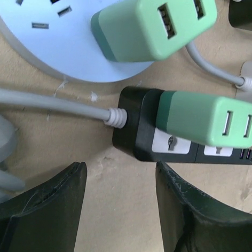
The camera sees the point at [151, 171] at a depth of 193 millimetres.
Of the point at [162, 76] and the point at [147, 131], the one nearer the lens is the point at [147, 131].
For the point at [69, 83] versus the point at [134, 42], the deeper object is the point at [69, 83].
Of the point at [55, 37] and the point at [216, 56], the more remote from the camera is the point at [216, 56].
